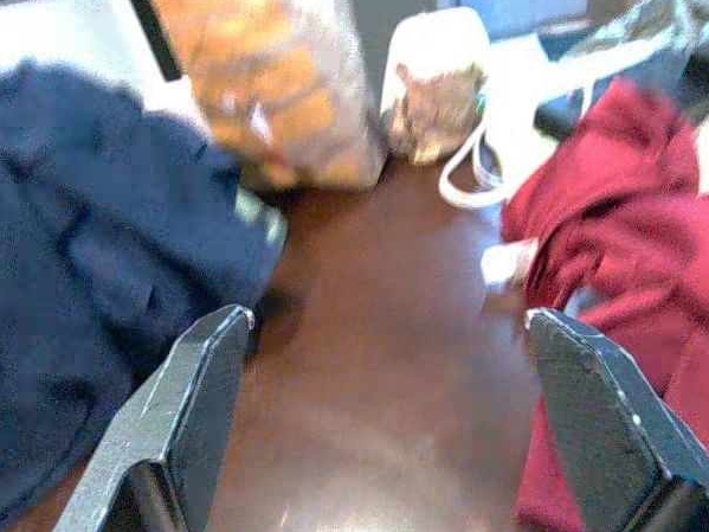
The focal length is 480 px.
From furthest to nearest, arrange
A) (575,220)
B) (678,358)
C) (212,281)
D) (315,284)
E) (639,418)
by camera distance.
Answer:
(315,284)
(212,281)
(575,220)
(678,358)
(639,418)

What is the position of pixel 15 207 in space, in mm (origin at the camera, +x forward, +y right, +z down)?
(318, -225, -39)

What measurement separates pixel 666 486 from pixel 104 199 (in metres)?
0.34

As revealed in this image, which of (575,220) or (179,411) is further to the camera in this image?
(575,220)

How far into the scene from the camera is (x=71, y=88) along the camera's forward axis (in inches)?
14.70

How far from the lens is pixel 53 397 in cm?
31.8

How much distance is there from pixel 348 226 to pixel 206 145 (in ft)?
0.52

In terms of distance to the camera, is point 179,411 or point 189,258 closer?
point 179,411

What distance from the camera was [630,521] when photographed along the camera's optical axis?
0.229 ft

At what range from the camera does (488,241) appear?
1.391 ft

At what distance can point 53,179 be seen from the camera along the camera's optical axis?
32.3 centimetres

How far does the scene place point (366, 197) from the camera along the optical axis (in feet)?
1.78

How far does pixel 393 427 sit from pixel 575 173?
0.21 meters

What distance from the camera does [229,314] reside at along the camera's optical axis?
0.10 m

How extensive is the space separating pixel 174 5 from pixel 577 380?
18.06 inches

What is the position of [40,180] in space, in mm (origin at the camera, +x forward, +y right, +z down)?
(324, -212, -58)

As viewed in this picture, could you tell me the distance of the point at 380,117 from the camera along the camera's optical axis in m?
0.60

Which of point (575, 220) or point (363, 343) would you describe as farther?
point (363, 343)

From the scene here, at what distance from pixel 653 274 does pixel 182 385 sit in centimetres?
23.5

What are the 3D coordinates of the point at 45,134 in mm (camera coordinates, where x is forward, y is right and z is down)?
(332, -214, -91)

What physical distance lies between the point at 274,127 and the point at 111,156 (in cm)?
18.9

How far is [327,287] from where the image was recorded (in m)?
0.42

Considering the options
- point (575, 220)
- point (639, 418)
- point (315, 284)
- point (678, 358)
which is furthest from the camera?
point (315, 284)
